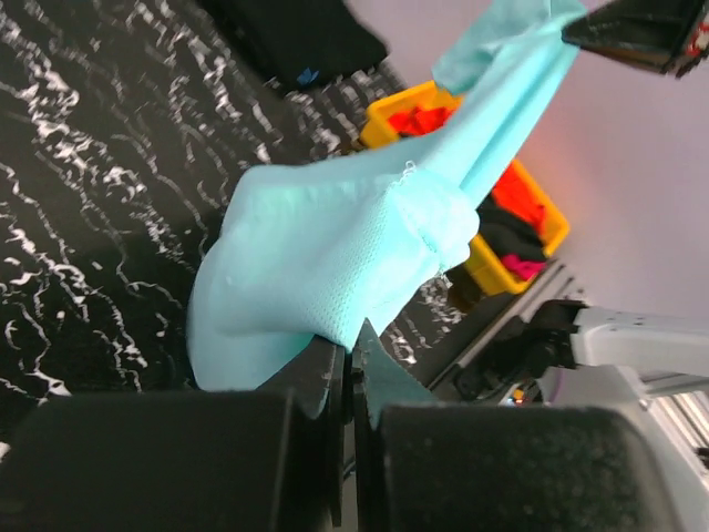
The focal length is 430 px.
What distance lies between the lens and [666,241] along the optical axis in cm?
72.1

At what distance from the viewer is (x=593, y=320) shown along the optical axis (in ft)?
1.707

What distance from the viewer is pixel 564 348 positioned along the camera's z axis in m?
0.531

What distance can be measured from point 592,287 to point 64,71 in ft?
3.003

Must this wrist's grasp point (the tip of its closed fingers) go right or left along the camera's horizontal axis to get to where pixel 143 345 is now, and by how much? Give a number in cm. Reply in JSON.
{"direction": "left", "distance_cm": 21.1}

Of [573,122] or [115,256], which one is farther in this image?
[573,122]

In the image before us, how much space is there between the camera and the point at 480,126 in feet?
0.938

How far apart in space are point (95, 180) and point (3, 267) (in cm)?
13.0

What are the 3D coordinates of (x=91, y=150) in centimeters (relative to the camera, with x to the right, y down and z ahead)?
(-30.1, -13.7, 48.7)

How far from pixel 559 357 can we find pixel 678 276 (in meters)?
0.367

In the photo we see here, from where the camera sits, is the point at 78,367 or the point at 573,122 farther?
the point at 573,122

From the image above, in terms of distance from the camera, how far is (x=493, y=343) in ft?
2.132

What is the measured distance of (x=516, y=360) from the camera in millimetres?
590

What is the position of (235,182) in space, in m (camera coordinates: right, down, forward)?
(-0.157, -0.115, 0.563)

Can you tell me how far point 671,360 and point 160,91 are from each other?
27.41 inches

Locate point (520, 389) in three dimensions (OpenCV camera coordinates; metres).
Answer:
(0.251, 0.182, 0.657)

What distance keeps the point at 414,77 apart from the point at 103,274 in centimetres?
69.9

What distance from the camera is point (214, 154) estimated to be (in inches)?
22.25

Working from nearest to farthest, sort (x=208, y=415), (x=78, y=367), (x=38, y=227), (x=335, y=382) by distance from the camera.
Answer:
(x=208, y=415) < (x=335, y=382) < (x=78, y=367) < (x=38, y=227)

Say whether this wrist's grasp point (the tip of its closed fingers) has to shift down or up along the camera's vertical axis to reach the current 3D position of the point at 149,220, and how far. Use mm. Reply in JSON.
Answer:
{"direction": "up", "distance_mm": 76}

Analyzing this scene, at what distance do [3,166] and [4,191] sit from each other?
0.029 metres

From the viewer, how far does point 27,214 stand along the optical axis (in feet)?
1.402

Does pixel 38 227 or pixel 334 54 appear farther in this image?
pixel 334 54

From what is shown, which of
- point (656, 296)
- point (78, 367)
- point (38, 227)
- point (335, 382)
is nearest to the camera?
point (335, 382)

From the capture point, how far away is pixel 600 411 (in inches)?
1.36

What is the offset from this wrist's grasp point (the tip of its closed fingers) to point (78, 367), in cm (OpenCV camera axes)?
(-25.6, 7.1, 24.7)

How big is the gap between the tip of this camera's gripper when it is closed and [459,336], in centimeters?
52.5
